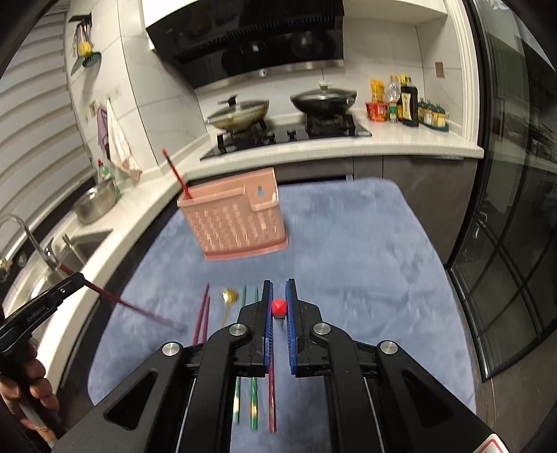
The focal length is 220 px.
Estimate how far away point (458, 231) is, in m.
0.87
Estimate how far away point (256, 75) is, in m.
0.98
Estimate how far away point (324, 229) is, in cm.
45.8
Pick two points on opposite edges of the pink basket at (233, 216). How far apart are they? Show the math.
Real size ~ 16.4 cm
Opposite edges: (223, 178), (239, 257)
Apparent size = sqrt((239 - 223)**2 + (257 - 178)**2) = 81 px
